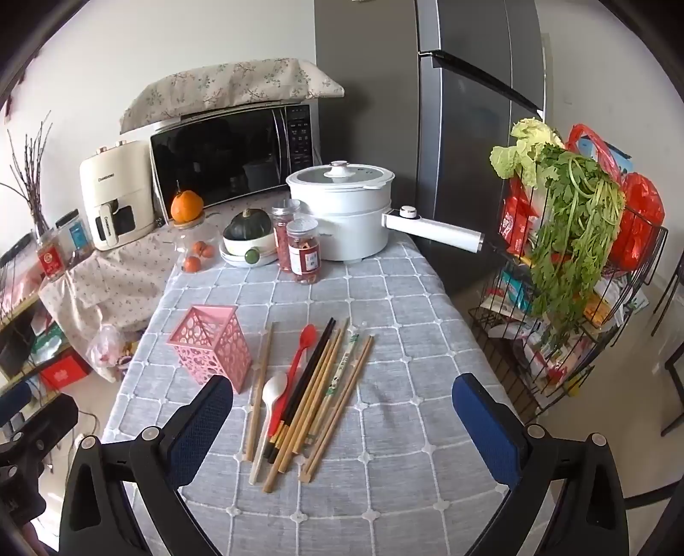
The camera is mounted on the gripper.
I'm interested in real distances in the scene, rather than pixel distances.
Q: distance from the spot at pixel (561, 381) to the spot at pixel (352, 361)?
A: Roughly 36.9 cm.
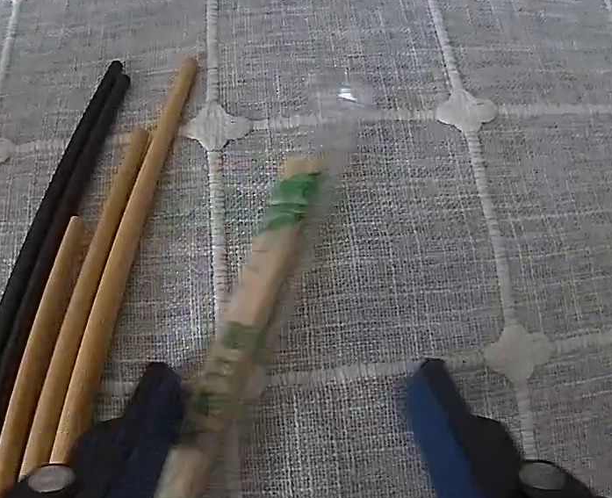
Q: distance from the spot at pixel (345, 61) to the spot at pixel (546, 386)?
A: Roughly 10.5 cm.
